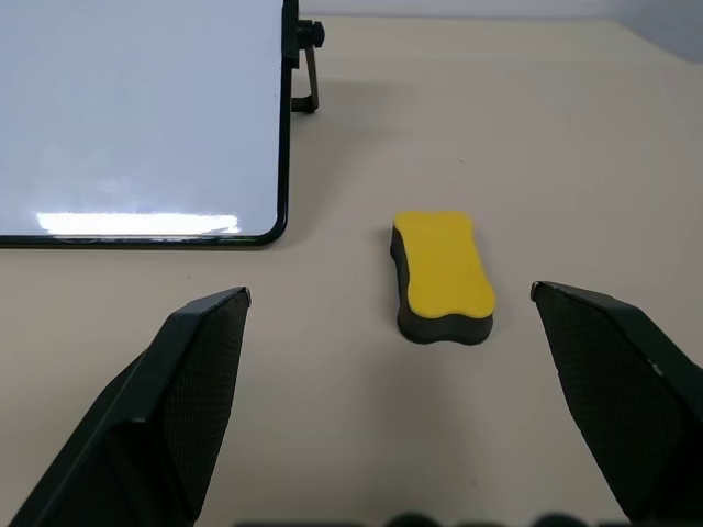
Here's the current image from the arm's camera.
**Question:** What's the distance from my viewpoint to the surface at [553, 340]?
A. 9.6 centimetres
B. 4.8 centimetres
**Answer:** A

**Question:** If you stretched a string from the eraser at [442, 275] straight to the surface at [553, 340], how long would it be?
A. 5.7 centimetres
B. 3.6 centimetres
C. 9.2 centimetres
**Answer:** C

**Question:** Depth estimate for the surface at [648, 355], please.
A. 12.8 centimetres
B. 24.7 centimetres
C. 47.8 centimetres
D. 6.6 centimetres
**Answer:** D

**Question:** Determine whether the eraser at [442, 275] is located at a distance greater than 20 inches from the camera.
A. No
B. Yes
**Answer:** A

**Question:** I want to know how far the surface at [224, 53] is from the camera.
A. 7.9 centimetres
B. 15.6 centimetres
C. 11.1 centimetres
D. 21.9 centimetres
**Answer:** D

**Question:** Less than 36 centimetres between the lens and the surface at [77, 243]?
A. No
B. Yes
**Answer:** B

